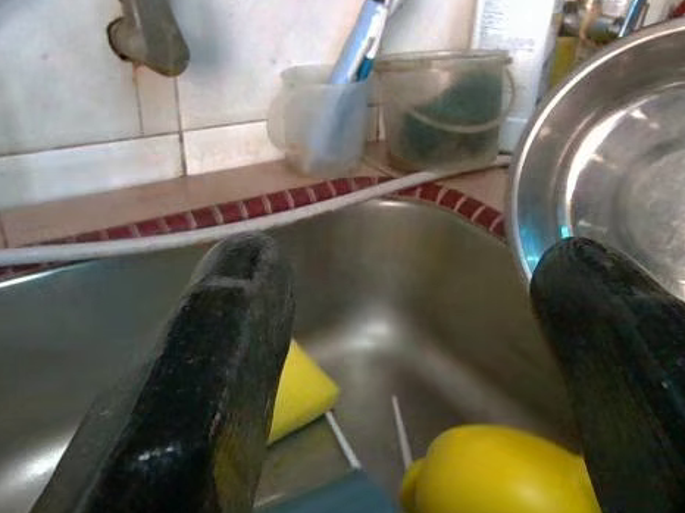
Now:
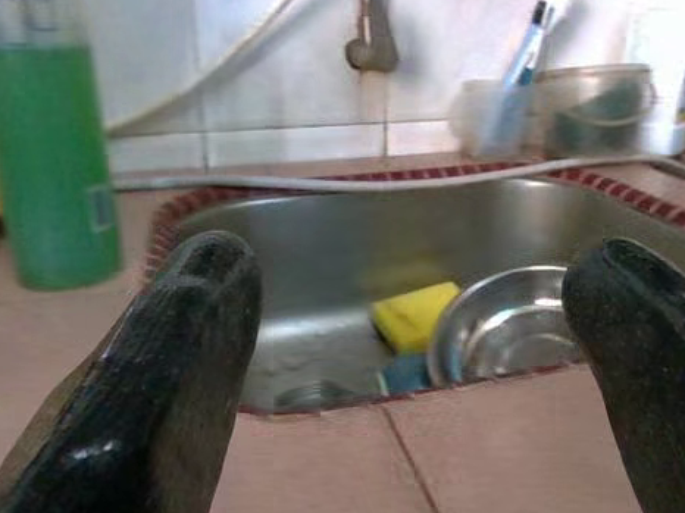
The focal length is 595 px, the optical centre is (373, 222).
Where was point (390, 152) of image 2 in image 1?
[191, 170]
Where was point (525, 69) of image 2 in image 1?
[364, 59]
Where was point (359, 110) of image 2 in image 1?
[138, 119]
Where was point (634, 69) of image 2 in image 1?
[492, 61]
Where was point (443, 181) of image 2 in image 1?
[267, 221]
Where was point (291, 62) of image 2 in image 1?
[18, 55]
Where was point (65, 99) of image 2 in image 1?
out of view
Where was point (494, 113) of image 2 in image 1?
[327, 118]
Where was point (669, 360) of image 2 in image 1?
on the gripper
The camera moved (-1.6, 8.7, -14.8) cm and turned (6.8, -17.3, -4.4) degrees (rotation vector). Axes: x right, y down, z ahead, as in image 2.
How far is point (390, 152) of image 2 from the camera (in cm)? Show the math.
In image 1: (191, 170)
Lens distortion: small
With the camera's turn undone = (191, 170) rotated by (-6.8, 17.3, 4.4) degrees = (378, 236)
Shift in y = 236 − 152 = 84 px
Pixels from centre = 236 − 222 = 14 px
Depth = (focal length × move down − pixels from centre × move ahead) / shift = (595 × 8.7 − 14 × (-14.8)) / 84 = (5176.5 − (-207.2)) / 84 = 5383.7 / 84 = 64.1 cm
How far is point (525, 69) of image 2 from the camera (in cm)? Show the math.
In image 1: (364, 59)
Lens distortion: small
With the camera's turn undone = (364, 59) rotated by (-6.8, 17.3, 4.4) degrees = (557, 135)
Shift in y = 135 − 69 = 66 px
Pixels from centre = 135 − 222 = -87 px
Depth = (focal length × move down − pixels from centre × move ahead) / shift = (595 × 8.7 − (-87) × (-14.8)) / 66 = (5176.5 − 1287.6) / 66 = 3888.9 / 66 = 58.9 cm
